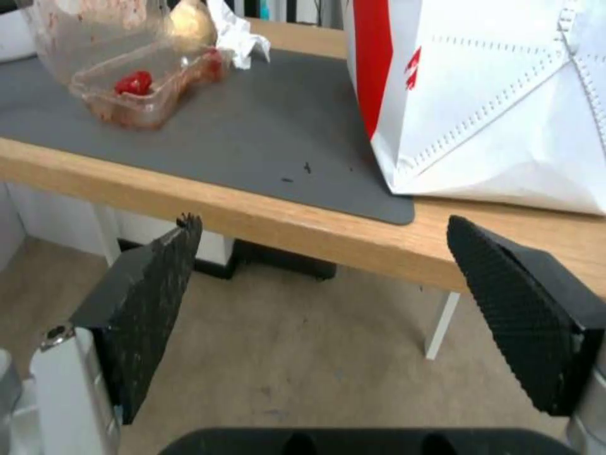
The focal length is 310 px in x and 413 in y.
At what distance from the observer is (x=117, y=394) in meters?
0.08

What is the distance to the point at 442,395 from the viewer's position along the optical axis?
104.6 centimetres

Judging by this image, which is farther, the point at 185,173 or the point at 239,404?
the point at 239,404

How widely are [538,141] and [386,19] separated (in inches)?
5.58

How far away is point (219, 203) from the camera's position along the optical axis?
0.877 ft

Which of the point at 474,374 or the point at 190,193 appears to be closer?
the point at 190,193

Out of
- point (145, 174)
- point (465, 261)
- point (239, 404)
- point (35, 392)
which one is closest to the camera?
point (35, 392)

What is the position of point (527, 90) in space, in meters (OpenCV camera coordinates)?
(0.168, -0.076, 0.229)

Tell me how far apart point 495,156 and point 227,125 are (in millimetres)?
277

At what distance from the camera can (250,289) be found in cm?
128.6

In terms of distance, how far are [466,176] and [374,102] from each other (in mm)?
92

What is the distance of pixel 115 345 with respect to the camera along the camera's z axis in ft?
0.24

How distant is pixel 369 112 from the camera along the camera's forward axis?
28.3 cm

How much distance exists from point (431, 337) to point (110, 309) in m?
1.20

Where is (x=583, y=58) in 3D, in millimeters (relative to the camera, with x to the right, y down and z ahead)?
(199, -89, 217)

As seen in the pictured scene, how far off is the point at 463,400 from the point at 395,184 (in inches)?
40.03

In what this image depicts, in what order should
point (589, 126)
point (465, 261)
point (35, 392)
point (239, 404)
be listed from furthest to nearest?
point (239, 404), point (589, 126), point (465, 261), point (35, 392)

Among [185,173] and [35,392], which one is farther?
[185,173]

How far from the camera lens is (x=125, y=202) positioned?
28.9 cm

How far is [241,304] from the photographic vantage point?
4.054 feet

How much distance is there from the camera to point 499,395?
1061 millimetres

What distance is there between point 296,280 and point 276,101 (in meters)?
0.97

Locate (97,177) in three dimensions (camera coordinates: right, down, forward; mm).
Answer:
(-192, -34, 287)
